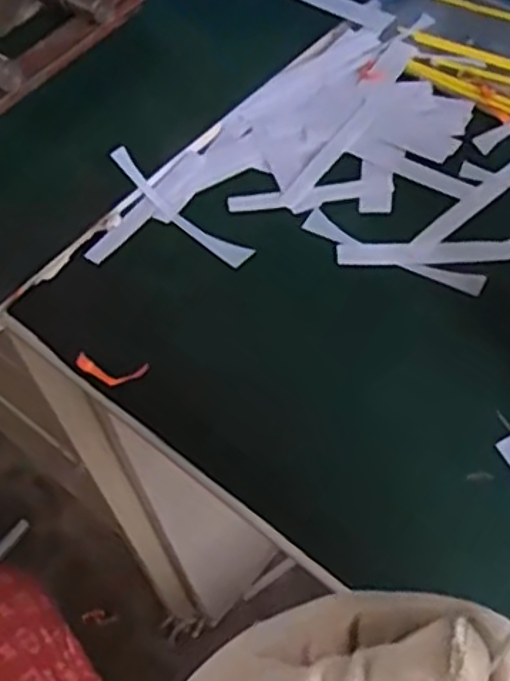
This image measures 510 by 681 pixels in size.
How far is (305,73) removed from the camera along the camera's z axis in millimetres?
595

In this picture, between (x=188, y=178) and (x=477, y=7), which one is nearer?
(x=188, y=178)

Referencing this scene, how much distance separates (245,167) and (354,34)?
0.16 metres

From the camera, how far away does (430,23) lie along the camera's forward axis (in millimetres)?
618

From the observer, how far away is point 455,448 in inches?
16.83

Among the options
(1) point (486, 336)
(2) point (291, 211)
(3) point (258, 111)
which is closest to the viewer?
(1) point (486, 336)

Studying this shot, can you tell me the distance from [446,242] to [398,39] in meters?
0.20

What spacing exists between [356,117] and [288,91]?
0.195ft

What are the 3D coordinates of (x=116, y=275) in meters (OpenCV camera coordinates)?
(-0.087, -0.041, 0.511)

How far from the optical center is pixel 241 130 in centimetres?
57.2

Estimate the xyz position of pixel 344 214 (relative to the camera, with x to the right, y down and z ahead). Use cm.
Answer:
(5.8, -8.3, 52.1)

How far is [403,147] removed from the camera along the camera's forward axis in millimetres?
548

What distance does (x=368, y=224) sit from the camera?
51.5cm

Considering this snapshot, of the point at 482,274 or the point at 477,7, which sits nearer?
the point at 482,274

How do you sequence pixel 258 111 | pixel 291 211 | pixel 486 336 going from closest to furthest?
pixel 486 336 → pixel 291 211 → pixel 258 111

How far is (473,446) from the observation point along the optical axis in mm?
426

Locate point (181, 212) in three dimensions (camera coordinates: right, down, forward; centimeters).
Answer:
(-4.9, -8.5, 53.2)

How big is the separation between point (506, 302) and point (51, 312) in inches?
10.82

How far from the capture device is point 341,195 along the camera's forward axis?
528mm

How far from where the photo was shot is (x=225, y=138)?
1.869 feet

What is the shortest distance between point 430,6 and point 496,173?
0.615 feet

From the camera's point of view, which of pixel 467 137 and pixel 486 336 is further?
pixel 467 137

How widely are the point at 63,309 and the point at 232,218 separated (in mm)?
123
